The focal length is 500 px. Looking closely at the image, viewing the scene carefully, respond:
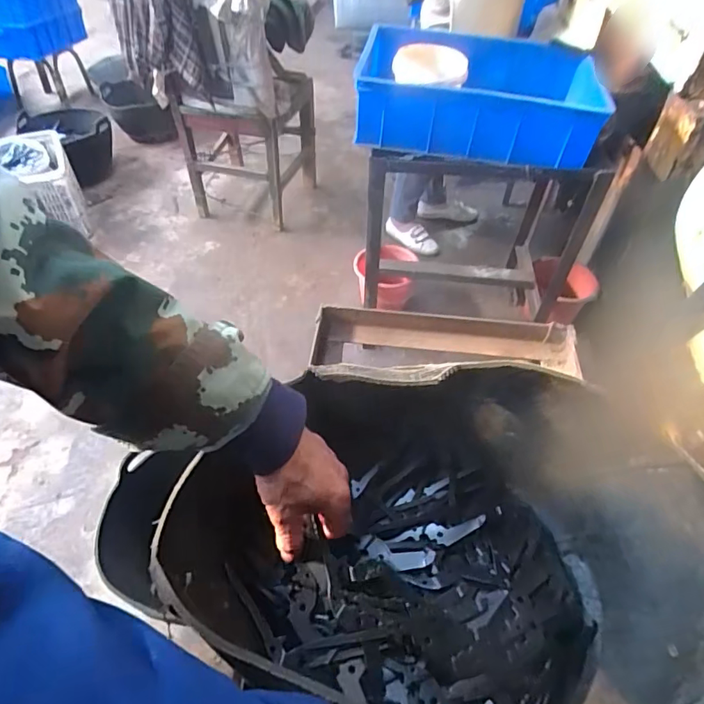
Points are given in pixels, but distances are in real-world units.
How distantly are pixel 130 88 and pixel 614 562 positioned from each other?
277.6cm

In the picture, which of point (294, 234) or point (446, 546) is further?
point (294, 234)

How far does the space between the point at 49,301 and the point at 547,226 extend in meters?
1.797

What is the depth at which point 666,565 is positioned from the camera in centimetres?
42.4

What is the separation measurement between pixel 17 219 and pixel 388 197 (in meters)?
1.804

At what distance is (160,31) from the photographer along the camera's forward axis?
1471 mm

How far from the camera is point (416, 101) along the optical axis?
102.2cm

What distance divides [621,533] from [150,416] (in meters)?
0.432

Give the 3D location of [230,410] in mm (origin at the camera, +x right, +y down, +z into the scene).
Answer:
(-86, 42, 356)

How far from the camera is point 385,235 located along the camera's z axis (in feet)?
6.635

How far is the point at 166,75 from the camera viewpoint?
1593 mm

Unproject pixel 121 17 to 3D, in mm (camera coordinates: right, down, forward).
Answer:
(-694, -1009, 1512)

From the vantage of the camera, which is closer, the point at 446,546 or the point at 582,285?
the point at 446,546

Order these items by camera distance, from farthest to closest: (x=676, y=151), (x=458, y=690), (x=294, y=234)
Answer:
1. (x=294, y=234)
2. (x=676, y=151)
3. (x=458, y=690)

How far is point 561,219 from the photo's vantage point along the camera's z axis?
5.718 ft

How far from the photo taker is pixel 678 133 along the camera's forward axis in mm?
1200

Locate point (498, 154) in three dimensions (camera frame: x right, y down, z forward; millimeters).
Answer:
(315, -425, 1078)

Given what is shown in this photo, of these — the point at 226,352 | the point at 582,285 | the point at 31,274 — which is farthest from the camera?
the point at 582,285

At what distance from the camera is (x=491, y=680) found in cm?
39.8

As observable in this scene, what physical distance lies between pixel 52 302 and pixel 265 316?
1412mm

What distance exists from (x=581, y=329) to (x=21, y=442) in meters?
1.773

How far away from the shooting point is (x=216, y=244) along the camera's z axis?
2057mm

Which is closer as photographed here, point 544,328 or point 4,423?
point 544,328
